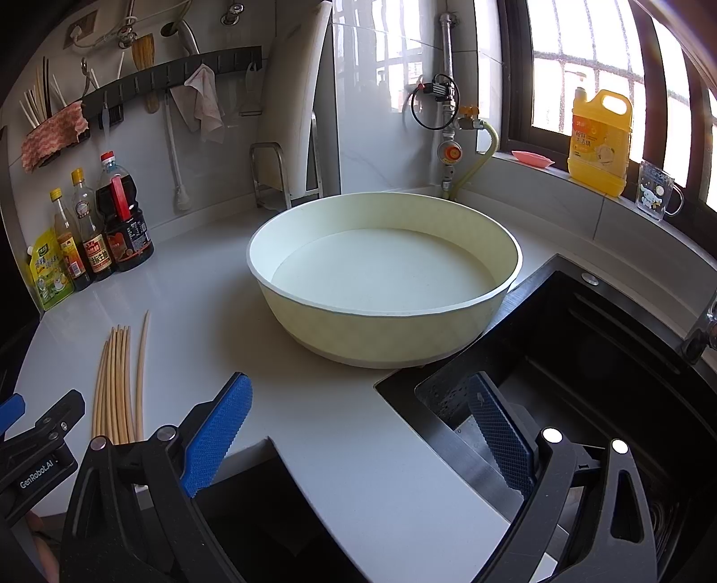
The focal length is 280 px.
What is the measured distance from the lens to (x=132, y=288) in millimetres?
365

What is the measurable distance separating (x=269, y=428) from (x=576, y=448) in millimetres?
198

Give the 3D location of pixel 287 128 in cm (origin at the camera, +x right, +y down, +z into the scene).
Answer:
(-12.7, -30.8, 39.6)

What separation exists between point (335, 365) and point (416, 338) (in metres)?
0.09

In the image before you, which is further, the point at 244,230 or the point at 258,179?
the point at 258,179

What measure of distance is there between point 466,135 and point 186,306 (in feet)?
2.16

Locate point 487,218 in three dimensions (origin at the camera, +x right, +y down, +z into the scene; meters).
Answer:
(0.159, -0.110, 0.307)

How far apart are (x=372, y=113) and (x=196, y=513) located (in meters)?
0.57

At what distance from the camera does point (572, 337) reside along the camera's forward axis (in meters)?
0.38

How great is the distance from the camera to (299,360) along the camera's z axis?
0.803ft

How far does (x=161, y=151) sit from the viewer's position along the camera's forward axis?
1.392 feet

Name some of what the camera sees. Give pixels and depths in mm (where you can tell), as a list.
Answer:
- black sink (596,372)
- yellow detergent jug (601,139)
- chopsticks (119,381)
- large pale round basin (385,278): 302 mm

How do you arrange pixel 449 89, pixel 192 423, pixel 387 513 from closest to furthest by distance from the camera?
pixel 192 423, pixel 387 513, pixel 449 89

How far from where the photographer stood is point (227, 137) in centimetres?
50.1

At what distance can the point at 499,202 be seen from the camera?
0.53 metres

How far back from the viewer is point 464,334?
20.3 cm

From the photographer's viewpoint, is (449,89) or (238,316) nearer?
(238,316)

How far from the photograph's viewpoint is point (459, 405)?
314 mm
